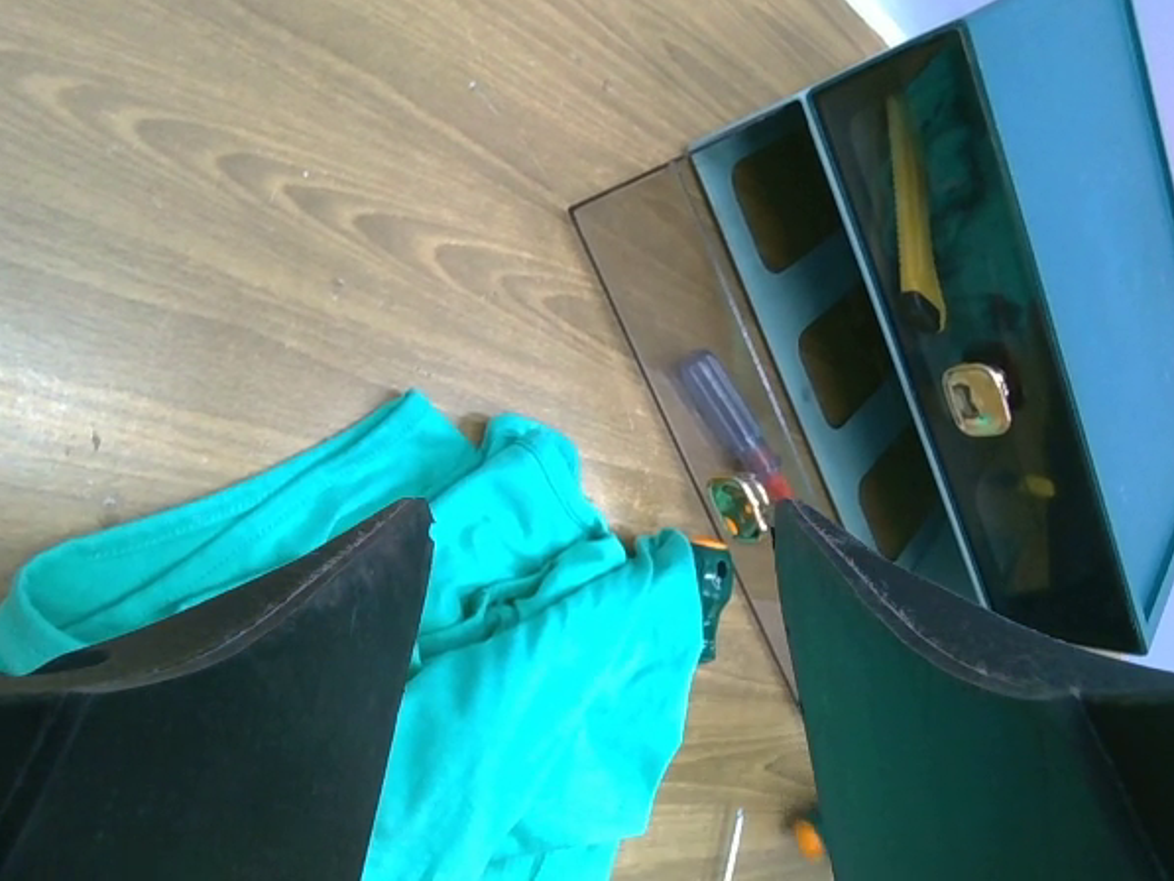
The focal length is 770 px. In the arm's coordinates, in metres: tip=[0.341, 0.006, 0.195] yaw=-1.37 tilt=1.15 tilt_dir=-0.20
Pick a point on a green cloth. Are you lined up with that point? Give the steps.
Green cloth: at (557, 649)
Going straight down, the gripper lands at: (306, 516)
Gap right in the picture ≈ 0.078 m
Gap up in the picture ≈ -0.049 m
Picture right, in the arm's axes = (cos(yaw), sin(yaw)) = (cos(-1.37), sin(-1.37)) = (0.199, -0.980)
Picture up, in the arm's axes = (-sin(yaw), cos(yaw)) = (0.980, 0.199)
Move = gap right × picture right + gap up × picture up = 0.078 × (0.199, -0.980) + (-0.049) × (0.980, 0.199) = (-0.032, -0.086) m
Goal = tip + move = (0.341, 0.006) + (-0.032, -0.086) = (0.309, -0.080) m
Distance to move = √((-0.032)² + (-0.086)²) = 0.092 m
Lined up (within 0.02 m)? 0.092 ≥ 0.02, so no
